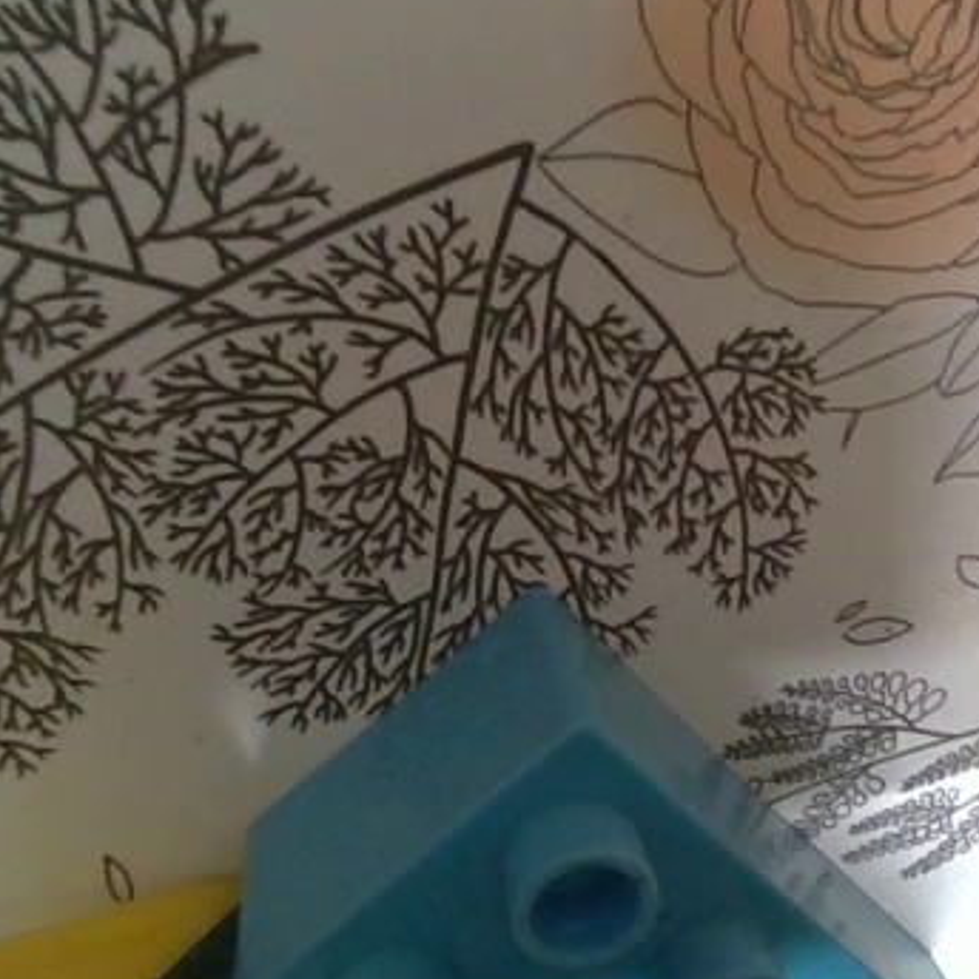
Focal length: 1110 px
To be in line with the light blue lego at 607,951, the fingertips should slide 0.004 metres left.
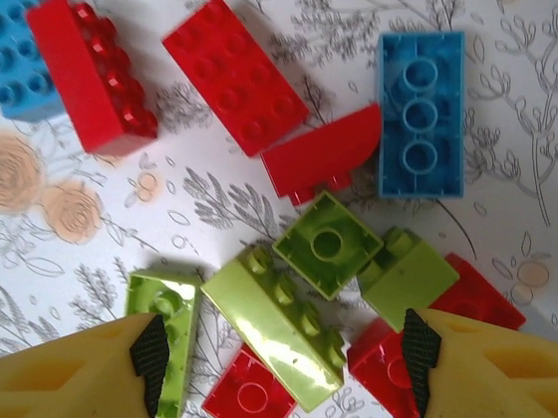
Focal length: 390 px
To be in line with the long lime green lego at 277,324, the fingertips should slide 0.002 metres left.
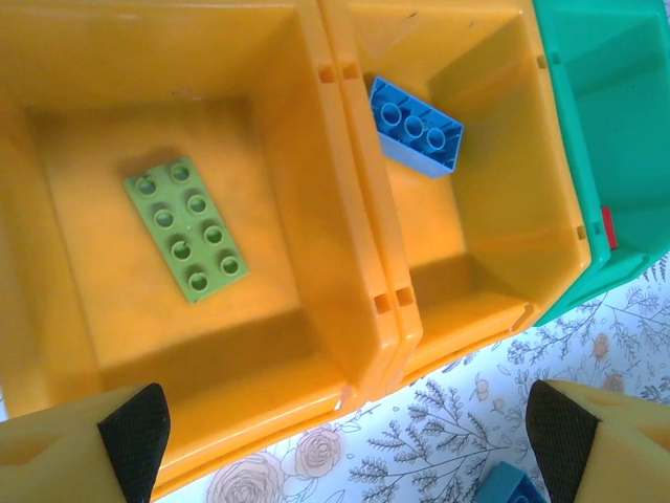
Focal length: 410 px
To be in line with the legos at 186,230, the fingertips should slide 0.073 metres left.
